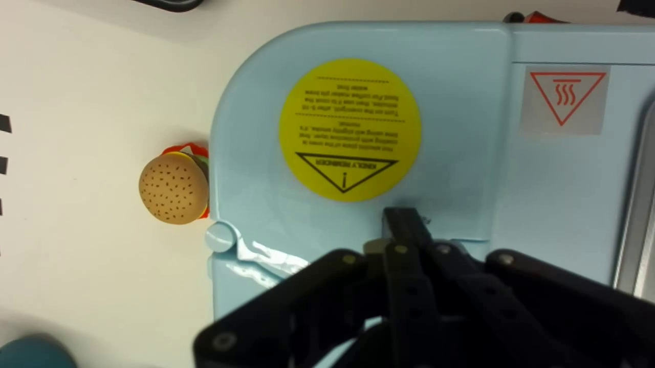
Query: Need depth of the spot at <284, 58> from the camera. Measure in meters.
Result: around 0.170 m
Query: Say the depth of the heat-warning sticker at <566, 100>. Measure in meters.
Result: around 0.168 m
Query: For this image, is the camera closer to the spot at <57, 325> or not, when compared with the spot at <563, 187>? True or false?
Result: false
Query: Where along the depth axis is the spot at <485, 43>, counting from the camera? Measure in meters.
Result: around 0.162 m
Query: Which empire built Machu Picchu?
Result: The Inca Empire built Machu Picchu.
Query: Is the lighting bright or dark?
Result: Fairly bright and even.
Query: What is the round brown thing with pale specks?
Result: It looks like a small toy hamburger with a seeded bun.
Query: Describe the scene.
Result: A light blue appliance with a round yellow label sits on a pale surface, seen from above. A toy-like burger lies beside it, and a dark gripper reaches in from the bottom. Parts of other objects show at the edges.
